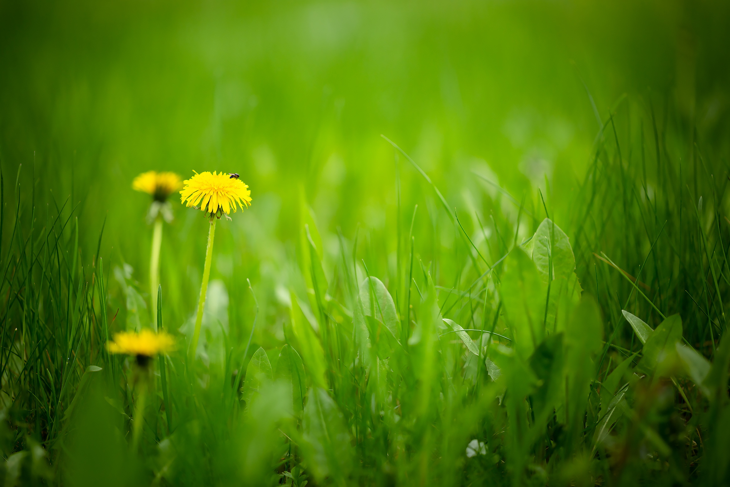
How far does the green flower stem at (202, 294) lie from the point of view of this shot? I need it in inches. -> 9.9
Tell me the distance from the viewpoint to the broad green leaf at (308, 343). I need it in inches. -> 10.5
